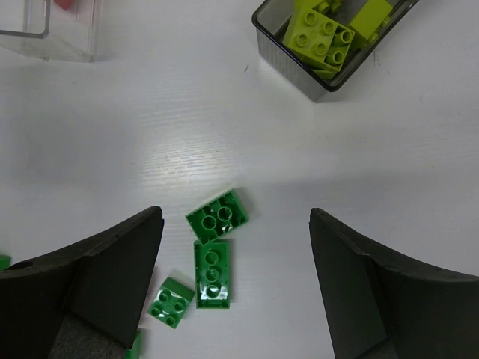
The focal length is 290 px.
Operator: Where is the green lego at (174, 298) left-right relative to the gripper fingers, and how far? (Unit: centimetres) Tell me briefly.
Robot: 6 centimetres left, more or less.
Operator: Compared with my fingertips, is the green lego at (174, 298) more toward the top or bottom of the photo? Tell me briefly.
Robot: The green lego at (174, 298) is nearer the bottom of the photo than the fingertips.
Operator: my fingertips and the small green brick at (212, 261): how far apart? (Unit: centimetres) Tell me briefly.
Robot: 14 centimetres.
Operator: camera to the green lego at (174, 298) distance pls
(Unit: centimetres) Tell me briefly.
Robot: The green lego at (174, 298) sits about 27 centimetres away.
